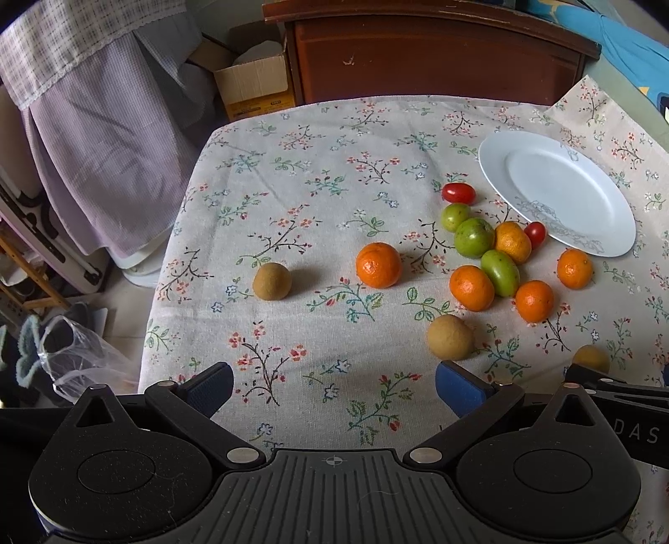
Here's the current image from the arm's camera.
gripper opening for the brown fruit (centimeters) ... 2.8
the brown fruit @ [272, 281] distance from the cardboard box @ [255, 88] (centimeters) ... 42.8
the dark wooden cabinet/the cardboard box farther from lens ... cardboard box
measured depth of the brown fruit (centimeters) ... 20.7
